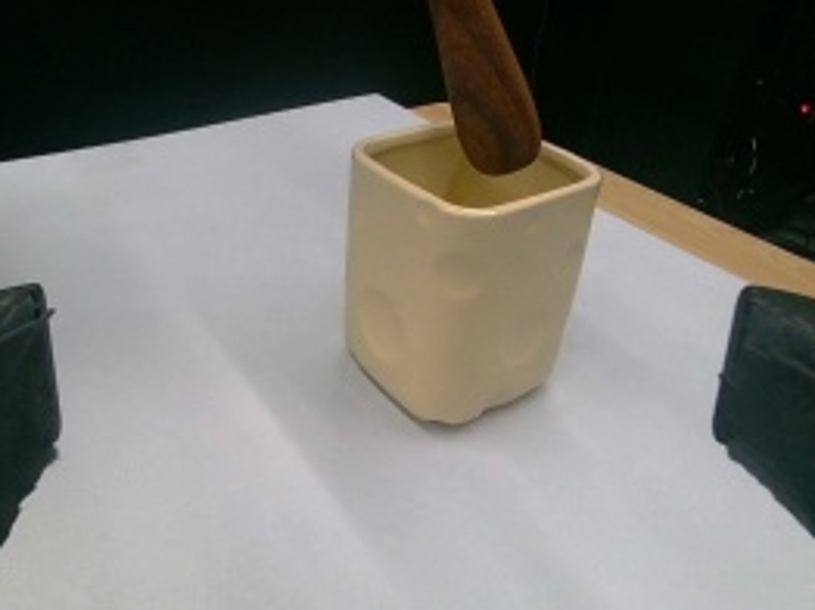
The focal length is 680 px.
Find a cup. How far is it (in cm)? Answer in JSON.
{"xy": [465, 244], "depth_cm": 24.2}
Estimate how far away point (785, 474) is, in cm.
7.3
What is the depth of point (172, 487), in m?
0.269
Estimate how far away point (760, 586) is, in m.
0.237
